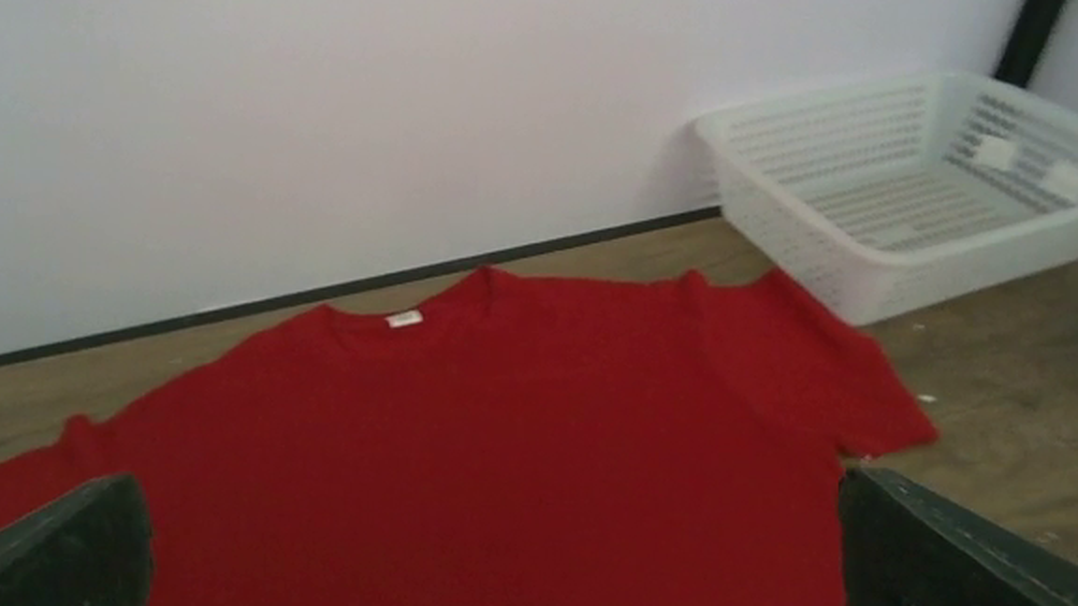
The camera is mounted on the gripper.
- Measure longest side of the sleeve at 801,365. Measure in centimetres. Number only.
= 21.3
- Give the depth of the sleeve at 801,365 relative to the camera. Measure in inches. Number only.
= 23.0
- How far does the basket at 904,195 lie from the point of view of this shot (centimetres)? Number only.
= 78.2
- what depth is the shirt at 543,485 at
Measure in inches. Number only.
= 19.8
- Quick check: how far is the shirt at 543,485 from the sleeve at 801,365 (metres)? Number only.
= 0.239
